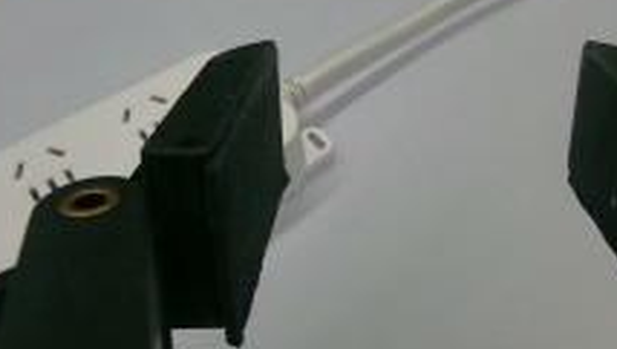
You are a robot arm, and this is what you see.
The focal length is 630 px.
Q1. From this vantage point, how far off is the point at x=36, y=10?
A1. It's roughly 14.1 in from the lens.

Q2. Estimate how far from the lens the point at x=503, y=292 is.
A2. Roughly 8.9 in from the viewpoint.

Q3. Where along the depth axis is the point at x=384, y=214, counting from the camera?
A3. Looks like 10.0 in.

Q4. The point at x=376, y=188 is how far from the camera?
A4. Roughly 10.3 in.

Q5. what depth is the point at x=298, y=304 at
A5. I'd estimate 9.2 in.

